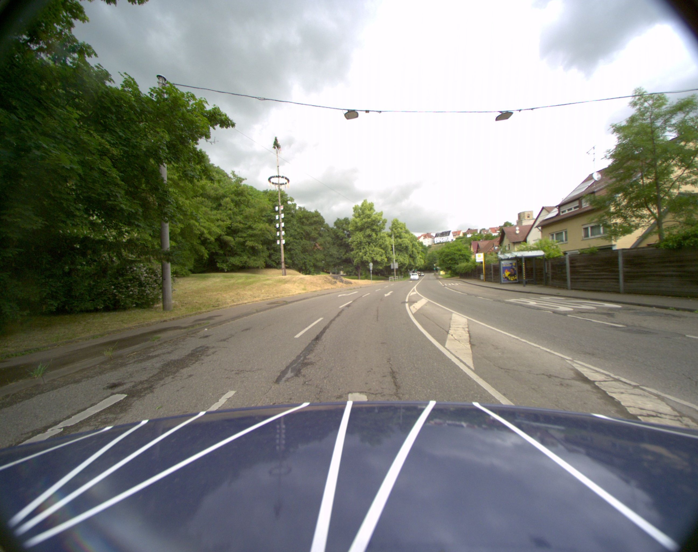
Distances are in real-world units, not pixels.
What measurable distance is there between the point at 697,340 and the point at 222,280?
27.5 metres

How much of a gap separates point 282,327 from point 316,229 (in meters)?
57.6

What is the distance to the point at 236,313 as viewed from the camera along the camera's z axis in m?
11.0

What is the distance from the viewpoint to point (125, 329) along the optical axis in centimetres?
788

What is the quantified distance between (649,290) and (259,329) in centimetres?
1570

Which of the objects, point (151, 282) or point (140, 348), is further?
point (151, 282)

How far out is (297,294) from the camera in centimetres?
2006

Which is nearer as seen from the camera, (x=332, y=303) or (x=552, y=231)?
(x=332, y=303)

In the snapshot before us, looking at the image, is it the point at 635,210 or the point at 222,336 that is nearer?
the point at 222,336

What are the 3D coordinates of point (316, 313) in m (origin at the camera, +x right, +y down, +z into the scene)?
(-1.53, 1.58, 11.16)

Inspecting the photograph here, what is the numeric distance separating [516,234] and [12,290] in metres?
59.6

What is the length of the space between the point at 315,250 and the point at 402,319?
54.5 meters

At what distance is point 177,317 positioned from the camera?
9770mm

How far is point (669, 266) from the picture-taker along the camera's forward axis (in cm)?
954

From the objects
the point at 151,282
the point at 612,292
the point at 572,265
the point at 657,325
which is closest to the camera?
the point at 657,325

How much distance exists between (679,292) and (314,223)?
63448 mm

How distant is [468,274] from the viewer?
40670 mm

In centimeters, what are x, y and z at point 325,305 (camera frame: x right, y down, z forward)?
(-143, 151, 1399)

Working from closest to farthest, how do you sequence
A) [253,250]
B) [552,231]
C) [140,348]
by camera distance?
1. [140,348]
2. [552,231]
3. [253,250]

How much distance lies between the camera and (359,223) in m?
44.5

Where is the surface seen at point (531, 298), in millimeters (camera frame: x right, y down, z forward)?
(10037, 1078, 13564)

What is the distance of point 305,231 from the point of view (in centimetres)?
5960

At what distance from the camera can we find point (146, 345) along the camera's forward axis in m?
6.12
